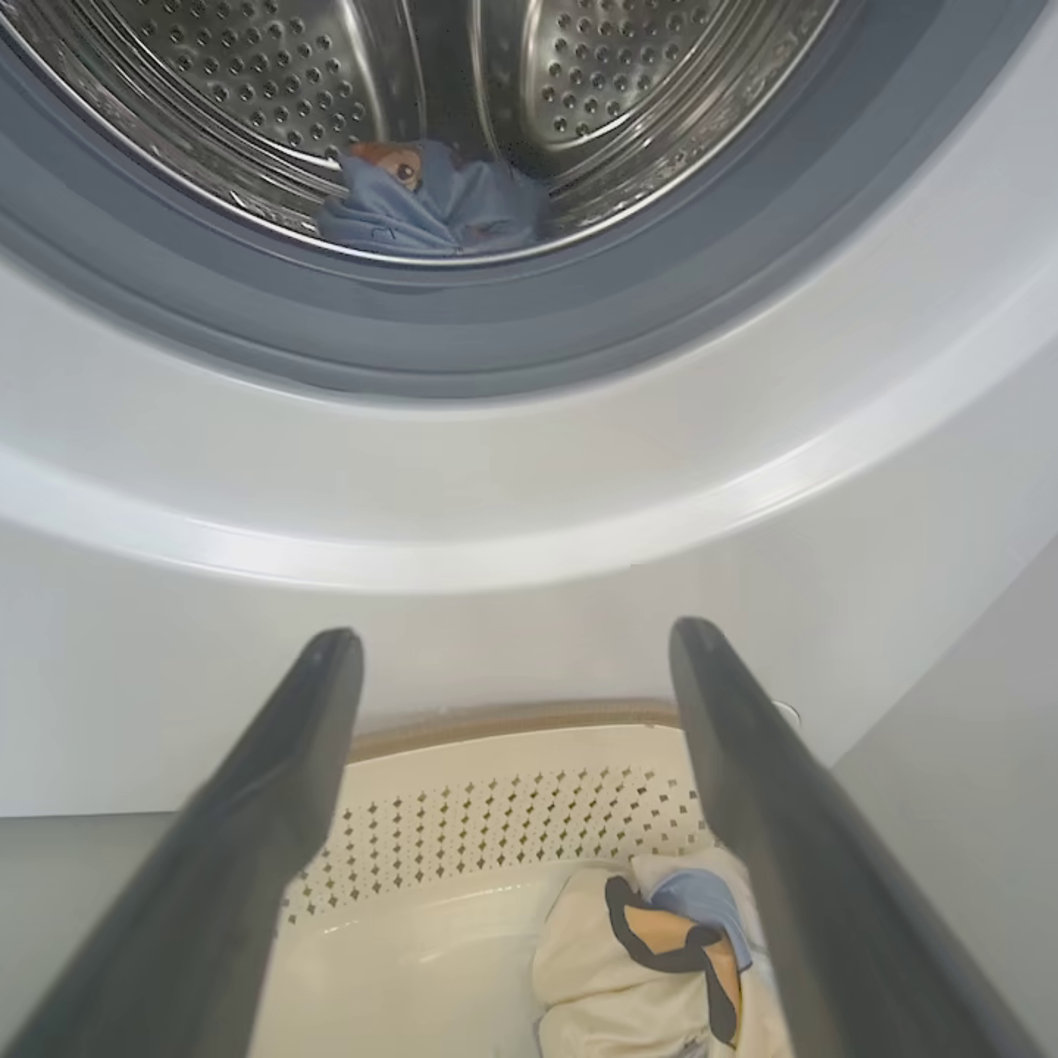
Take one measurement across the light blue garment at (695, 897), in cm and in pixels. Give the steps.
Actual size ≈ 4.2 cm
Opposite edges: (665, 876), (746, 935)
Apparent size = √((746 − 665)² + (935 − 876)²) = 100 px
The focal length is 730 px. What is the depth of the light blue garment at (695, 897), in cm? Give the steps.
Depth = focal length × actual size ÷ apparent size = 730 × 4.2 ÷ 100 = 30.7 cm
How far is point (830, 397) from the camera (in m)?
0.265
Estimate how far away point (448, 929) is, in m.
0.400
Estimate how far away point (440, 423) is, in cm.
25.6
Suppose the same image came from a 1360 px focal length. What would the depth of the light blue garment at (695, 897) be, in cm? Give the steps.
Depth = focal length × actual size ÷ apparent size = 1360 × 4.2 ÷ 100 = 57.1 cm
